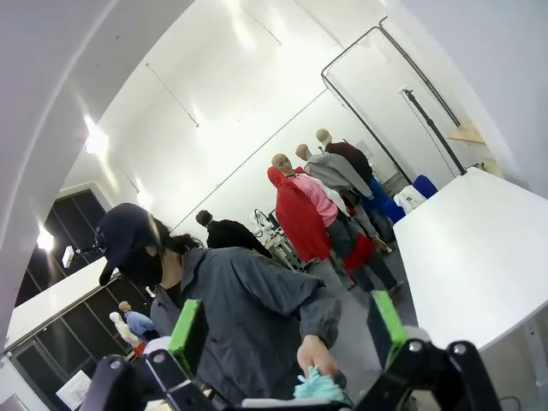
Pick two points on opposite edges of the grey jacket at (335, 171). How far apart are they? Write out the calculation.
Actual size ≈ 77.6 cm
Opposite edges: (312, 155), (371, 196)
Apparent size = sqrt((371 - 312)^2 + (196 - 155)^2) = 72 px
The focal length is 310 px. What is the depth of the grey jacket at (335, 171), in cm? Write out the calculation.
Distance = focal length * actual size / apparent size = 310 * 77.6 / 72 = 334.1 cm
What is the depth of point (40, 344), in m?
5.177
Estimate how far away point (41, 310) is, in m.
5.106
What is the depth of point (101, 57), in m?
1.602
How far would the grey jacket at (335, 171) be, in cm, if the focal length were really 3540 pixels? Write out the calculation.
Distance = focal length * actual size / apparent size = 3540 * 77.6 / 72 = 3815.3 cm
